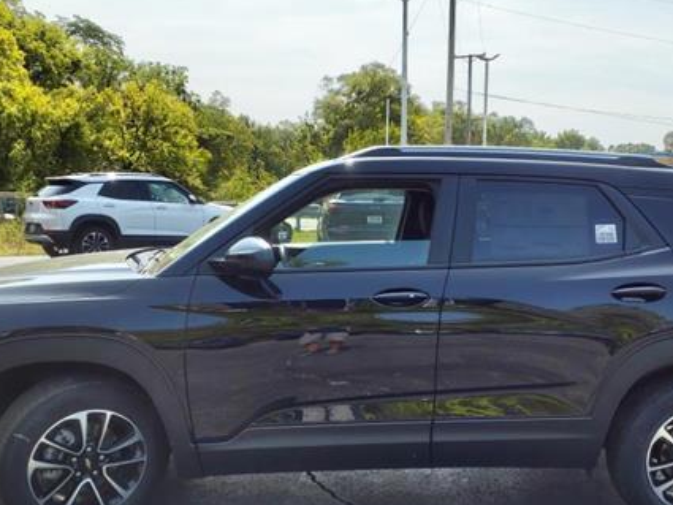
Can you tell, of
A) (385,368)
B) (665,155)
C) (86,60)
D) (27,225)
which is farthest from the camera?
(665,155)

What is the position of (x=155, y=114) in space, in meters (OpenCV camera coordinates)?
(-12.75, -9.72, 51.75)

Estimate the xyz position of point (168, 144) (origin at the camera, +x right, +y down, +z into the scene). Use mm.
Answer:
(-12076, -7732, 52538)

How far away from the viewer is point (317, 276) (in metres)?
3.17

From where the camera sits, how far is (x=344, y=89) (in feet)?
258

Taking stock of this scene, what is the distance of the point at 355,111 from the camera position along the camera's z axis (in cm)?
7707

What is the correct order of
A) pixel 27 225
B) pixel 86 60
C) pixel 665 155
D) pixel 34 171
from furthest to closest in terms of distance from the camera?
1. pixel 665 155
2. pixel 86 60
3. pixel 34 171
4. pixel 27 225

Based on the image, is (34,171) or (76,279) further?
(34,171)

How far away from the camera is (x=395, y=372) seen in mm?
3105

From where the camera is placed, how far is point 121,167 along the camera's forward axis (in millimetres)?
50311

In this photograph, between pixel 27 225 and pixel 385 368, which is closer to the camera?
pixel 385 368

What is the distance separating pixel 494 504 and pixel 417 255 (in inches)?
55.2

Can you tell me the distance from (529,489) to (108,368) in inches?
89.5

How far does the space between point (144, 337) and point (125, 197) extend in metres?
11.9

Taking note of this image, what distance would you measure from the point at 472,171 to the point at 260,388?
4.58 feet

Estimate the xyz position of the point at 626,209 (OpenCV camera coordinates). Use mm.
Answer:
(1371, -203, 3282)

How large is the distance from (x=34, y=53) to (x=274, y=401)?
54.1 metres

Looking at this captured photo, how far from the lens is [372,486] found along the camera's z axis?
3785 mm

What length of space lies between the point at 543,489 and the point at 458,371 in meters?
1.14

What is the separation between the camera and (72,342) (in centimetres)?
311

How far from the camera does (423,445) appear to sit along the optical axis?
3.15 m

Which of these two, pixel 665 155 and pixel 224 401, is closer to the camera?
pixel 224 401

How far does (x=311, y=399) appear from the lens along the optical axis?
122 inches
